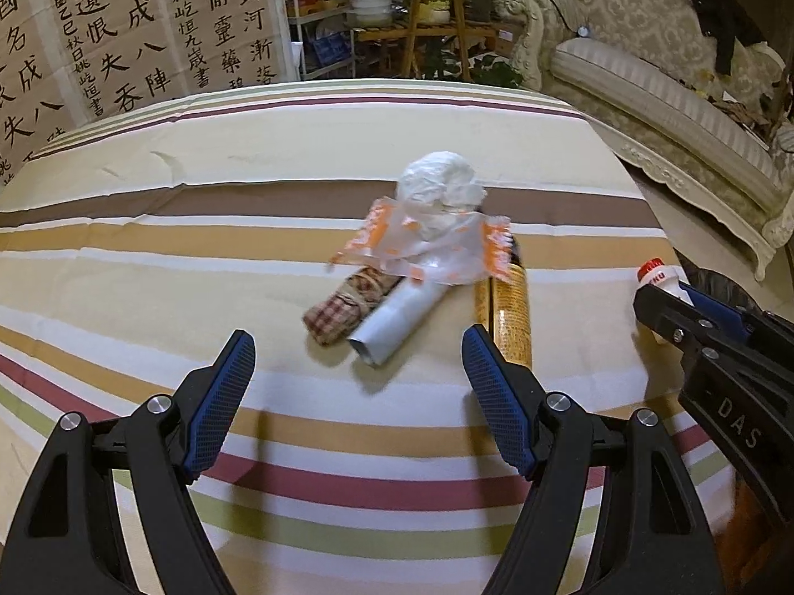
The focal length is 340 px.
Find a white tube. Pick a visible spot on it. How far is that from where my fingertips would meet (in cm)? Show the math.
Where the fingertips would meet: pixel (356, 335), depth ≈ 13.1 cm
White tube: pixel (410, 301), depth ≈ 13.1 cm
Ahead = object depth − fingertip depth = 13.1 − 13.1 = 0.0 cm
Right of the fingertips ≈ 2.1 cm
Down from the fingertips ≈ -1.3 cm
Total distance = √(ahead² + right² + down²) = √(0.0² + 2.1² + (-1.3)²) = 2.5 cm
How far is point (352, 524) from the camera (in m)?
0.088
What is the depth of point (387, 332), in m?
0.124
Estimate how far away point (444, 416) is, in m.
0.113
